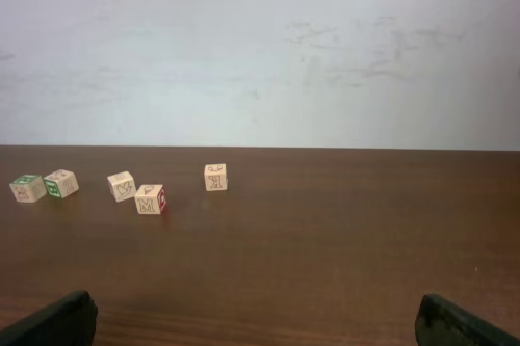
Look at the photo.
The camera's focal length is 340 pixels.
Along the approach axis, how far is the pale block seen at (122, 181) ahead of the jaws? 36.0 cm.
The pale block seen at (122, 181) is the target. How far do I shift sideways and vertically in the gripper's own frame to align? 18.7 cm left / 11.9 cm down.
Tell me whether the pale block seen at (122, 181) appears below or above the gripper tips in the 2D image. Above.
